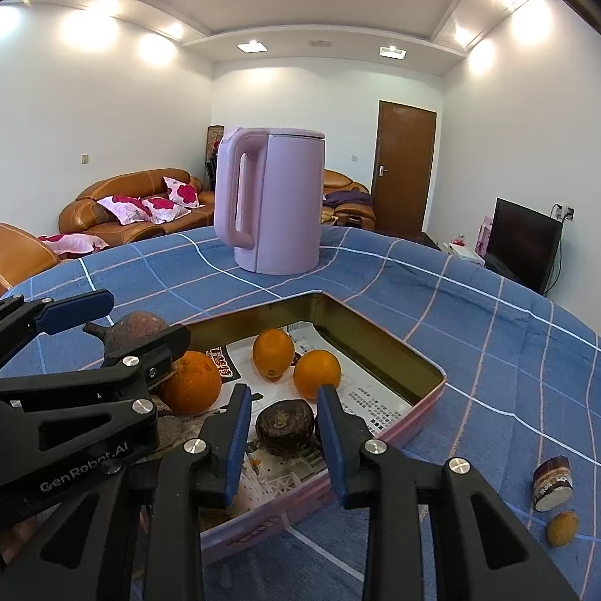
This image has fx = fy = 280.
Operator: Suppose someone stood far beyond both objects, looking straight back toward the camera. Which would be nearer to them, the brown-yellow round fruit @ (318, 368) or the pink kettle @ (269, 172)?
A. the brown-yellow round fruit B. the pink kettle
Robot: B
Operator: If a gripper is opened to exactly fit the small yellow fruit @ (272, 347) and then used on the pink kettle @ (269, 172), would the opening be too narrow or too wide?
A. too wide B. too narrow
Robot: B
